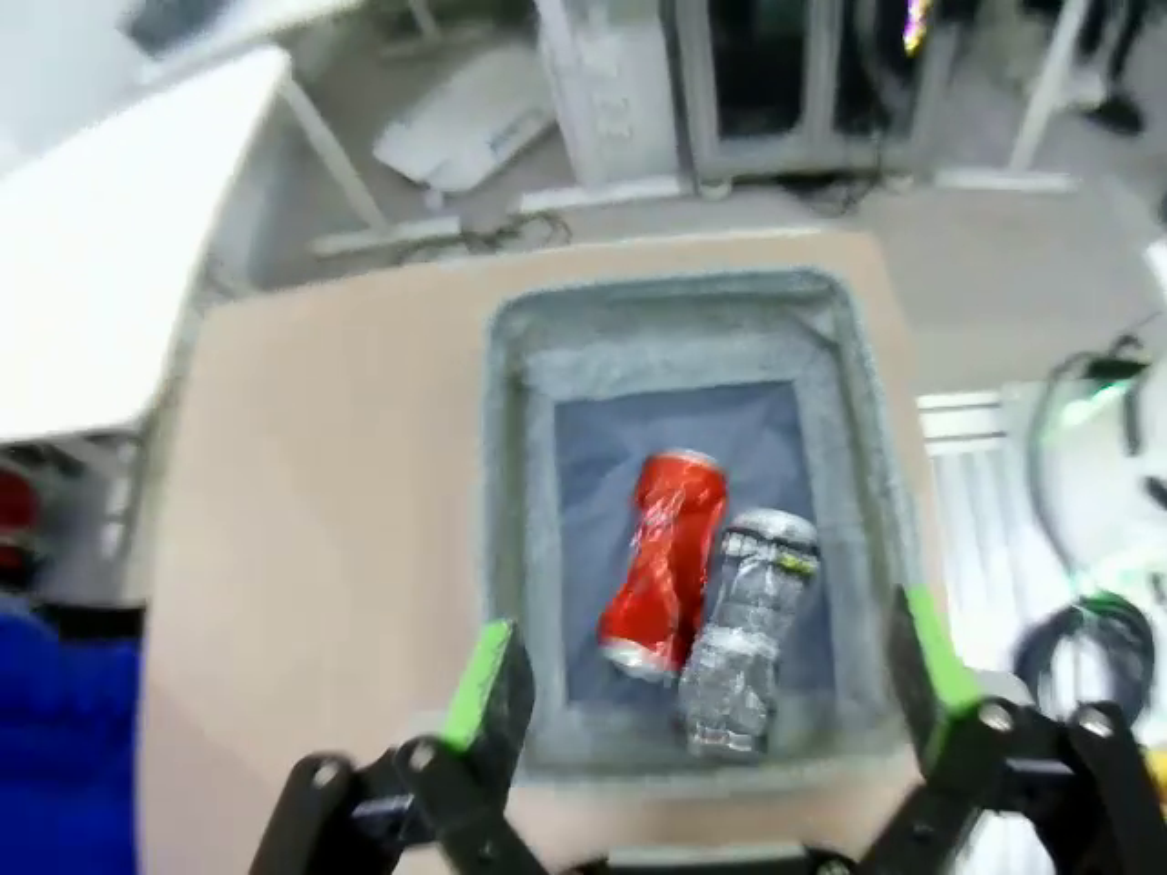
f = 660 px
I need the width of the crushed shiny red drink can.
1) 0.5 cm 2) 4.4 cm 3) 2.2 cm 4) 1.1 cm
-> 2
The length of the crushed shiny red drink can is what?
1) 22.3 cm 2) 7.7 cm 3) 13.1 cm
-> 3
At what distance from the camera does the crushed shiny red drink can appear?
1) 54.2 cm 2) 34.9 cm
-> 2
